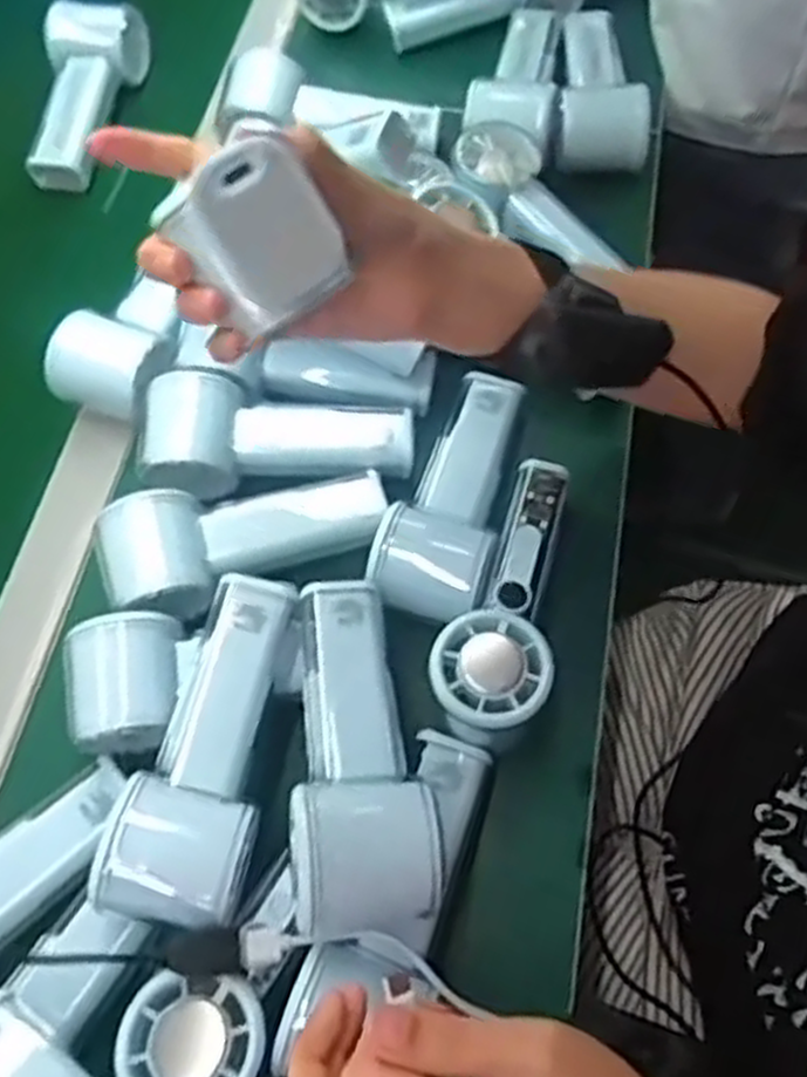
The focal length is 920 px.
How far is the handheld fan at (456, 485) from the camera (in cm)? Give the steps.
Opposite edges: (492, 376), (412, 615)
True span: about 13.9 cm
Apparent span = sqrt((492 - 412)^2 + (615 - 376)^2) = 252 px
Distance from the camera = focal length * true span / apparent span = 920 * 13.9 / 252 = 50.7 cm
